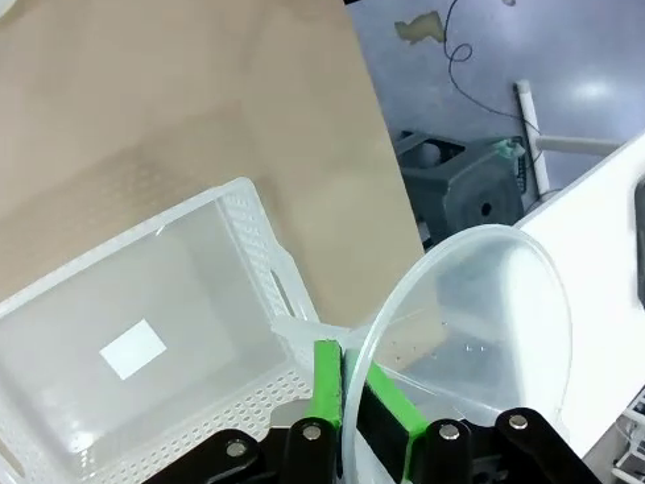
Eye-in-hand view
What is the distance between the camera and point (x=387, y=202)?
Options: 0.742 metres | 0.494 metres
0.494 metres
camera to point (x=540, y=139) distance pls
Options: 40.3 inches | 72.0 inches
72.0 inches
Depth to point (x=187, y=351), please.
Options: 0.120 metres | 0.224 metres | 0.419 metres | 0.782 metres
0.419 metres
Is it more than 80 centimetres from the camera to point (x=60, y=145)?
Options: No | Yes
No
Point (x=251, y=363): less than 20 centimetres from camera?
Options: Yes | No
No
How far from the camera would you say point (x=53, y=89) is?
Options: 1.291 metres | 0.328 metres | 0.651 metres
0.328 metres
